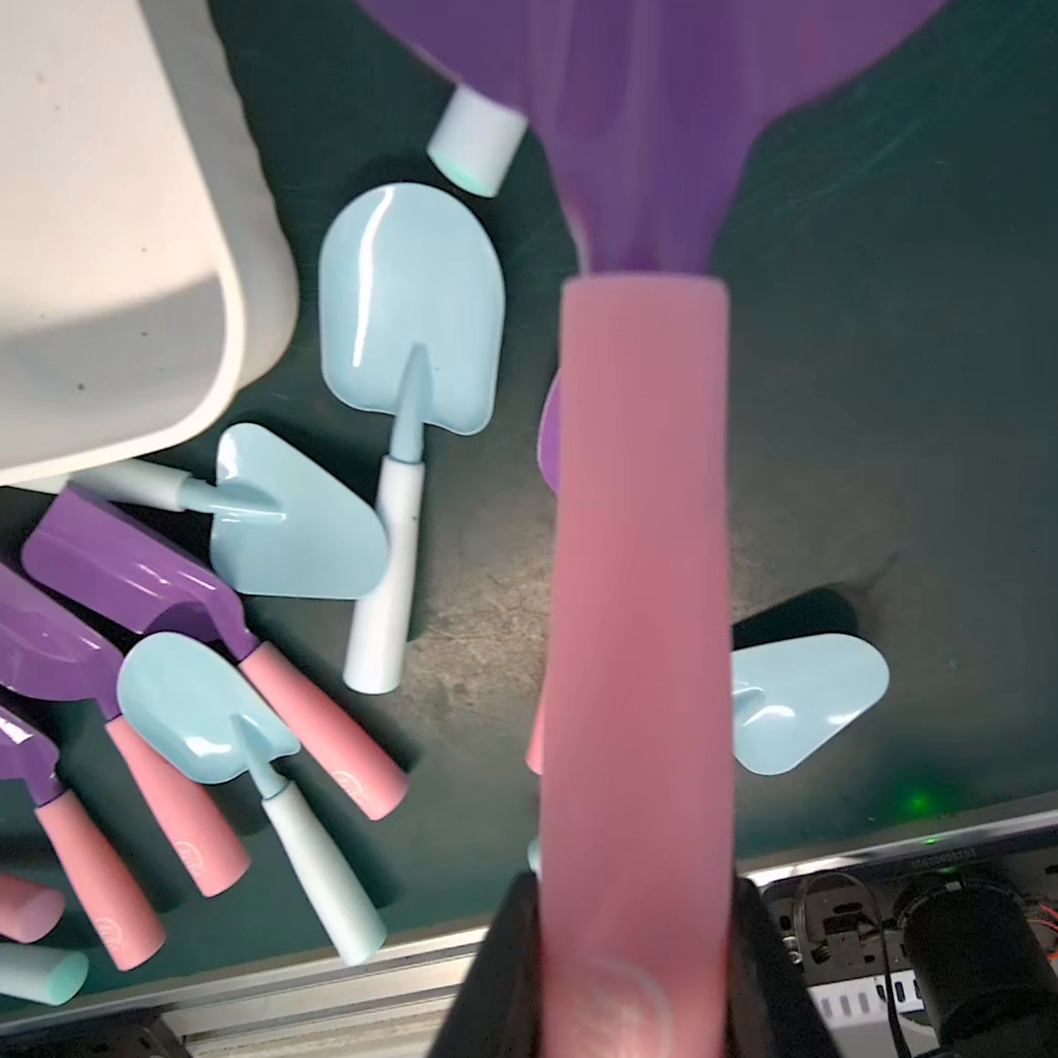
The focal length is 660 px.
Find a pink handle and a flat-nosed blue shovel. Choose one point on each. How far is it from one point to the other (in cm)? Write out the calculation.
Pink handle: pixel (360, 765), depth: about 33.3 cm
Flat-nosed blue shovel: pixel (195, 708), depth: about 33.4 cm
Offset in the image plane: about 8.8 cm
Depth offset = 33.4 - 33.3 = 0.1 cm
Total distance = sqrt(offset in the image plane^2 + depth offset^2) = sqrt(8.8^2 + 0.1^2) = 8.8 cm
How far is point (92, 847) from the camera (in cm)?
37.3
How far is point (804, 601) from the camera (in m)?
0.310
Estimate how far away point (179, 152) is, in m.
0.192
